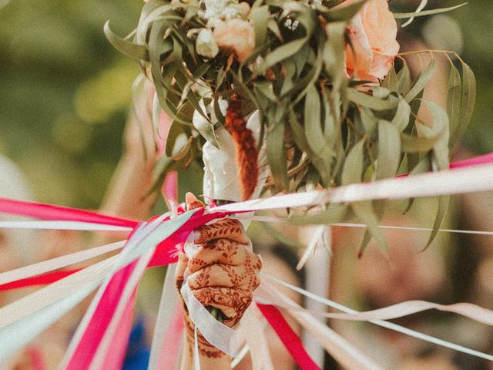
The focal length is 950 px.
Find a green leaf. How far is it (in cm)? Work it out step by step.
Location: (465, 102)
Edges: (452, 144), (470, 68)
Apparent size = √((470 − 452)² + (144 − 68)²) = 78 px
True size ≈ 9.7 cm
Distance from the camera = focal length × true size ÷ apparent size = 950 × 9.7 ÷ 78 = 118.1 cm
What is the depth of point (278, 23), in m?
1.088
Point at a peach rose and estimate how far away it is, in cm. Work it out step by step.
Location: (236, 37)
Edges: (216, 22), (253, 49)
Apparent size = √((253 − 216)² + (49 − 22)²) = 46 px
True size ≈ 5.1 cm
Distance from the camera = focal length × true size ÷ apparent size = 950 × 5.1 ÷ 46 = 105.3 cm
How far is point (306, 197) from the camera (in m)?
1.063
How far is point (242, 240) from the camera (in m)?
1.203
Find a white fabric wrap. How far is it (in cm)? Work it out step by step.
Location: (228, 165)
Edges: (219, 199), (255, 111)
Apparent size = √((255 − 219)² + (199 − 111)²) = 95 px
True size ≈ 12.0 cm
Distance from the camera = focal length × true size ÷ apparent size = 950 × 12.0 ÷ 95 = 120.0 cm
